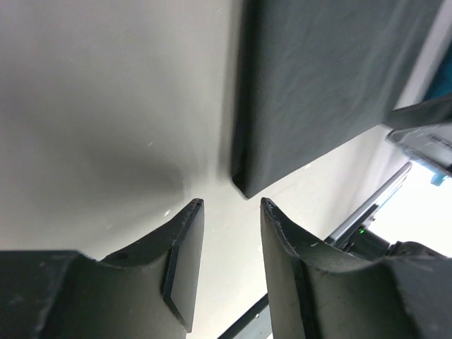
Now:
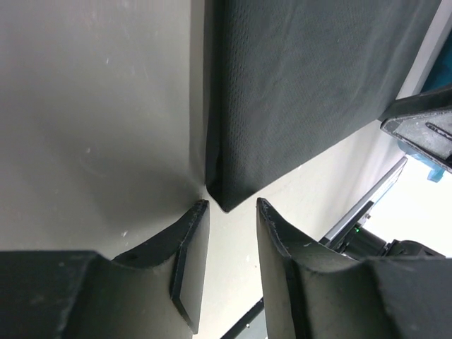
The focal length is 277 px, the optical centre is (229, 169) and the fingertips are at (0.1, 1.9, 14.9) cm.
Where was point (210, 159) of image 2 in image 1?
[235, 154]
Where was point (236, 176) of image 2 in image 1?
[257, 168]
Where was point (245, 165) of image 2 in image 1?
[264, 160]
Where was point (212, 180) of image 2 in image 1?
[237, 172]
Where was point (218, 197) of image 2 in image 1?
[241, 186]
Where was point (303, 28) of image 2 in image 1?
[312, 51]
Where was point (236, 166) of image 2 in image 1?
[257, 160]
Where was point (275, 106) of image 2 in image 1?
[288, 113]
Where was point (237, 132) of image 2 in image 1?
[260, 132]
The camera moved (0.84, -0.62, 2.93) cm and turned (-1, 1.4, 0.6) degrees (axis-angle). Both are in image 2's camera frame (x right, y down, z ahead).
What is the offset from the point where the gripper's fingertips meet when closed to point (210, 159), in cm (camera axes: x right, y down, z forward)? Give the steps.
In image 1: (235, 154)
Lens distortion: small
Corrected for the turn = (235, 154) rotated by (1, -1.4, -0.6) degrees = (228, 149)
Parallax in x = 228 - 210 = 18 px
Pixels from centre = 228 - 229 = -1 px
Depth = (focal length * move right - pixels from centre * move ahead) / parallax = (277 * 0.84 - (-1) * 2.93) / 18 = (232.68 - (-2.93)) / 18 = 235.61 / 18 = 13.1 cm
Right of the camera = (x - centre x) * depth / focal length = (210 - 229) * 13.1 / 277 = -0.9 cm
Down from the camera = (y - centre y) * depth / focal length = (159 - 169) * 13.1 / 277 = -0.5 cm
Offset = (right, down, depth) - fingertips = (-0.9, -0.5, 13.1) - (0.1, 1.9, 14.9) = (-1.0, -2.4, -1.8) cm
If I closed now, would that point be between the fingertips? no
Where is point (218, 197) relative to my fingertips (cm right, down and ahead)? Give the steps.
In image 1: (241, 186)
Lens distortion: small, but the shift is too small to rely on once the turn is undone
Depth: about 14.8 cm
Right of the camera = (x - centre x) * depth / focal length = (218 - 229) * 14.8 / 277 = -0.6 cm
Down from the camera = (y - centre y) * depth / focal length = (197 - 169) * 14.8 / 277 = 1.5 cm
Offset = (right, down, depth) - fingertips = (-0.6, 1.5, 14.8) - (0.1, 1.9, 14.9) = (-0.7, -0.4, -0.1) cm
If I closed now, would that point be between the fingertips? yes
